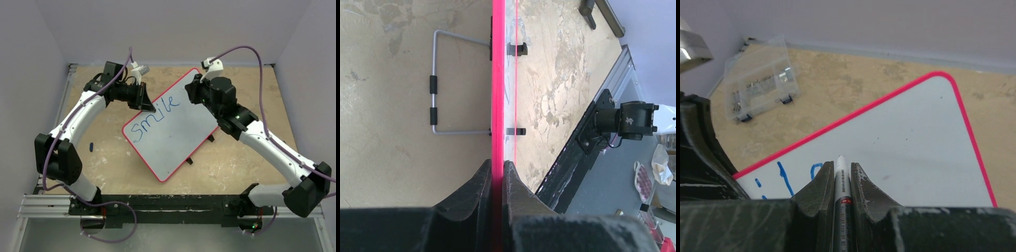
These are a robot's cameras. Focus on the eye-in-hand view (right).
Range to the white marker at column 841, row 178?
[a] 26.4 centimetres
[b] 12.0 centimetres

[b]

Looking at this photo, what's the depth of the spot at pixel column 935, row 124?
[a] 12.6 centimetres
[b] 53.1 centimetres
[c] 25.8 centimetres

[c]

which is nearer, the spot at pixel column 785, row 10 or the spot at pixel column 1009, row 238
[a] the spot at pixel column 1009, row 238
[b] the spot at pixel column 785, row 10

[a]

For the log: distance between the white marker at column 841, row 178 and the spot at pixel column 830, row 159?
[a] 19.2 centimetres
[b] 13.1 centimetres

[b]

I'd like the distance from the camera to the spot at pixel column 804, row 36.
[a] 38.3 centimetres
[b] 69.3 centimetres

[b]

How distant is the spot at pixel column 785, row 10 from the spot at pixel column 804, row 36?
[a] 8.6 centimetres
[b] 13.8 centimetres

[a]

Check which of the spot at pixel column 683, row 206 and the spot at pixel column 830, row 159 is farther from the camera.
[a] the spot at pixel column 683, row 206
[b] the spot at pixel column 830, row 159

[b]

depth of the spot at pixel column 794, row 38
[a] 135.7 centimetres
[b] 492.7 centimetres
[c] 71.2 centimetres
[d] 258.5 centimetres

[c]

